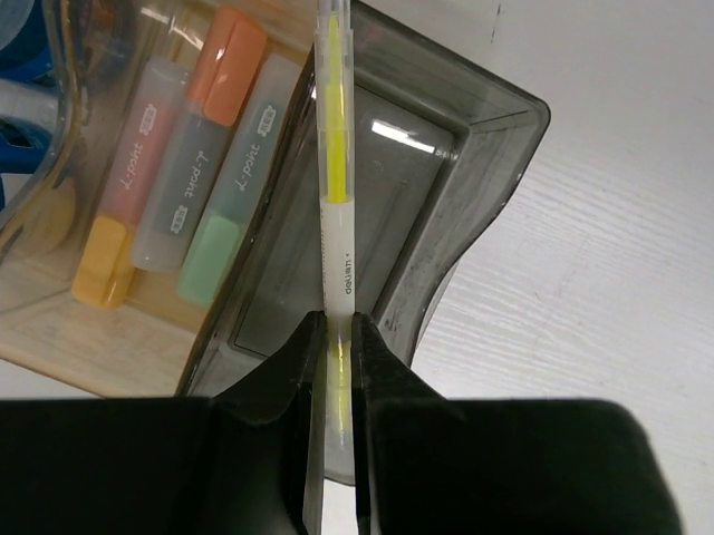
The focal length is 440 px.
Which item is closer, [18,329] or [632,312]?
[18,329]

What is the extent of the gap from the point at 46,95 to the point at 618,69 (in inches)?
10.34

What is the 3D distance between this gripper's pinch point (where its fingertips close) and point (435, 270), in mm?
52

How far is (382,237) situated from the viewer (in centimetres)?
21.4

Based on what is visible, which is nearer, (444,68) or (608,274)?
(444,68)

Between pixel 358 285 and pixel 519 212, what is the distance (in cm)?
8.7

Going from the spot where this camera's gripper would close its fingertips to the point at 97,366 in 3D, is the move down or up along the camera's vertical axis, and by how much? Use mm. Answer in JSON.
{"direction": "down", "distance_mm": 21}

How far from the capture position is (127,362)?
0.595ft

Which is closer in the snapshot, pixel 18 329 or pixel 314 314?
pixel 314 314

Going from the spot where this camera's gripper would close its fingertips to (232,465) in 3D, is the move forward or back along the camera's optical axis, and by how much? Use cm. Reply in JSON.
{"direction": "back", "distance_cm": 10.5}

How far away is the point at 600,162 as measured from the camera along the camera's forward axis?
0.210 m

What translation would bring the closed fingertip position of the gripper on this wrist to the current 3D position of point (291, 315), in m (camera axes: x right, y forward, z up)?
(-0.029, 0.072, -0.005)

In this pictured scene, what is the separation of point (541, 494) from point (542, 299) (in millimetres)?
210

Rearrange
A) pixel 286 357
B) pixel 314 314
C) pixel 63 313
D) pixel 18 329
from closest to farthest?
1. pixel 286 357
2. pixel 314 314
3. pixel 18 329
4. pixel 63 313

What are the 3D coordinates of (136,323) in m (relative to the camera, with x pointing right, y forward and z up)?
(-0.109, 0.213, -0.024)

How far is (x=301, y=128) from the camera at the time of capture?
0.199 meters

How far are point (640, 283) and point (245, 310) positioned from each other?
0.203 meters

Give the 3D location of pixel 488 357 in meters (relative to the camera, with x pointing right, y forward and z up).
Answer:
(0.067, 0.230, -0.044)

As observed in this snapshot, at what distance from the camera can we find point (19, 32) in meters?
0.139

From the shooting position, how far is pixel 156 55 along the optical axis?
7.47 inches

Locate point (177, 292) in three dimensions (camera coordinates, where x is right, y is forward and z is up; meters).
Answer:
(-0.084, 0.200, -0.009)

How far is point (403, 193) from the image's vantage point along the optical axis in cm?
21.0

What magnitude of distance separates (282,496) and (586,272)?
205mm

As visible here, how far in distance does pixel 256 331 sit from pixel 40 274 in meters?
0.100

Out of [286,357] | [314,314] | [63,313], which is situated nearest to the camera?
[286,357]

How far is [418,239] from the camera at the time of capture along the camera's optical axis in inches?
8.44

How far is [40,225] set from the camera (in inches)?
6.69
